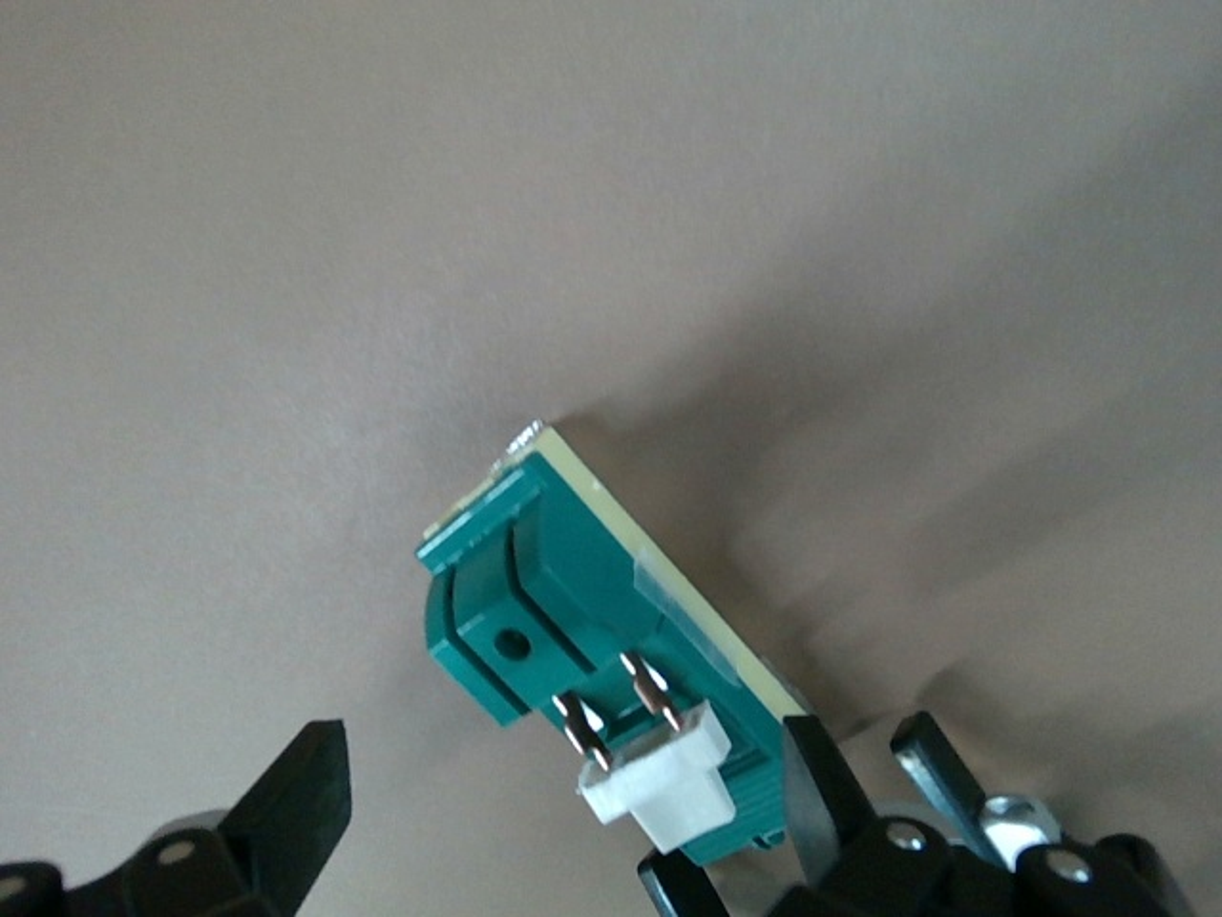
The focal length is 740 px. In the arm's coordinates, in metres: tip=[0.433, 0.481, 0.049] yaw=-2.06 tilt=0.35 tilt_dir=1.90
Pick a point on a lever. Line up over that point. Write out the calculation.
Lever: at (667, 784)
Going straight down, the gripper lands at: (582, 693)
Gap right in the image ≈ 0.022 m
Gap up in the image ≈ -0.019 m
Image right, in the arm's axes = (cos(yaw), sin(yaw)) = (cos(-2.06), sin(-2.06)) = (-0.470, -0.883)
Image up, in the arm's axes = (-sin(yaw), cos(yaw)) = (0.883, -0.470)
Move = gap right · image right + gap up · image up = 0.022 · (-0.470, -0.883) + (-0.019) · (0.883, -0.470) = (-0.027, -0.010) m
New position = tip + move = (0.433, 0.481) + (-0.027, -0.010) = (0.406, 0.471) m
Length of the move = √((-0.027)² + (-0.010)²) = 0.029 m
Lined up before the move (within 0.02 m)? 0.029 ≥ 0.02, so no
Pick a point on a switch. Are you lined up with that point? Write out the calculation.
Switch: at (573, 610)
Going straight down, the gripper lands at: (582, 693)
Gap right in the image ≈ 0.001 m
Gap up in the image ≈ 0.026 m
Image right, in the arm's axes = (cos(yaw), sin(yaw)) = (cos(-2.06), sin(-2.06)) = (-0.470, -0.883)
Image up, in the arm's axes = (-sin(yaw), cos(yaw)) = (0.883, -0.470)
Move = gap right · image right + gap up · image up = 0.001 · (-0.470, -0.883) + 0.026 · (0.883, -0.470) = (0.022, -0.013) m
New position = tip + move = (0.433, 0.481) + (0.022, -0.013) = (0.455, 0.468) m
Length of the move = √(0.022² + (-0.013)²) = 0.026 m
Lined up (within 0.02 m)? 0.026 ≥ 0.02, so no
